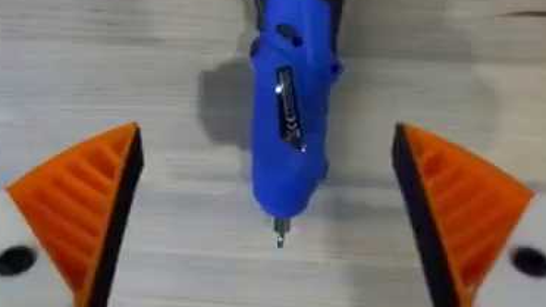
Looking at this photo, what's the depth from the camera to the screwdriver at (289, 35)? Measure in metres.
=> I'd say 0.303 metres.
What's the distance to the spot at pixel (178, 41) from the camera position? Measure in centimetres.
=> Depth: 34.4 centimetres.
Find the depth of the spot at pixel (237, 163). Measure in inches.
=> Looks like 14.4 inches.
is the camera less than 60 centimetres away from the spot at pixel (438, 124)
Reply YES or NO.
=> YES
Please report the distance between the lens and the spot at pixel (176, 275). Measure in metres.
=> 0.392 metres, roughly.
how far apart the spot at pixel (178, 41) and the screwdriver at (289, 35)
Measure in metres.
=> Roughly 0.082 metres in a straight line.
